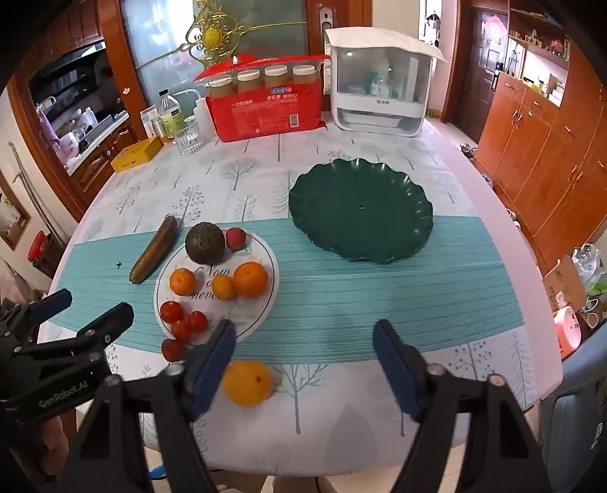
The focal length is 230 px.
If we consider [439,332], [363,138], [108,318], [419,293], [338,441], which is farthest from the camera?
[363,138]

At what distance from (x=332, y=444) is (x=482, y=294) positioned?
11.66 inches

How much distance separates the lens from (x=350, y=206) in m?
0.37

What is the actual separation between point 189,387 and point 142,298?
327 mm

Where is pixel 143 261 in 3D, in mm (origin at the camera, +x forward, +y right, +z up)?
(310, -259, 0)

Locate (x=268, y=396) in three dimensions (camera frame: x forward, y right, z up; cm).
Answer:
(23.0, -4.1, -15.4)

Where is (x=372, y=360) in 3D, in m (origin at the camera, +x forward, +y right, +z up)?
(0.246, 0.080, -0.117)

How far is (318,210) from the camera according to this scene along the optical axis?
370mm

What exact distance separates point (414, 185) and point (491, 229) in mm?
185

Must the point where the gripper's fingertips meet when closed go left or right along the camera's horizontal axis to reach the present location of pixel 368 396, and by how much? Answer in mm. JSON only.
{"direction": "right", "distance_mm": 71}

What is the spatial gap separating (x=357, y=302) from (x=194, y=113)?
0.68m

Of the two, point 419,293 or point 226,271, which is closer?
point 419,293

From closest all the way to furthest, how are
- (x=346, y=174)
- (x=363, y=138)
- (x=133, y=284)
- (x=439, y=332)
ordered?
(x=439, y=332) → (x=133, y=284) → (x=346, y=174) → (x=363, y=138)

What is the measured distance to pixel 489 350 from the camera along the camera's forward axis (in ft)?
0.75

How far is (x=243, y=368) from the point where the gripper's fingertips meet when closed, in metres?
0.12

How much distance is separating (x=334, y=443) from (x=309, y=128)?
66.4cm

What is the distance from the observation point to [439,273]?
302mm

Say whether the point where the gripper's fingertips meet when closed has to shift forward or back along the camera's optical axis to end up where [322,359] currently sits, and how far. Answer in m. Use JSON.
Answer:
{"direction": "forward", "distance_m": 0.123}

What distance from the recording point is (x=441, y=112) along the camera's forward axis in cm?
226.7

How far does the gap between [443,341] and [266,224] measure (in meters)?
0.32

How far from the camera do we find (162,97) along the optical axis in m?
0.48

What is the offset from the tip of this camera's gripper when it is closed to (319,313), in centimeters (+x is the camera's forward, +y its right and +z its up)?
(15.6, 1.8, -2.9)

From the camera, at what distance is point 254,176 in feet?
1.47

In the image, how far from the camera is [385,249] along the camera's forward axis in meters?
0.32

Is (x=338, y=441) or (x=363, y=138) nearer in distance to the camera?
(x=338, y=441)

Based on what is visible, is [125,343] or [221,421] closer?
[221,421]

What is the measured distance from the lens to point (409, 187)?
14.94 inches
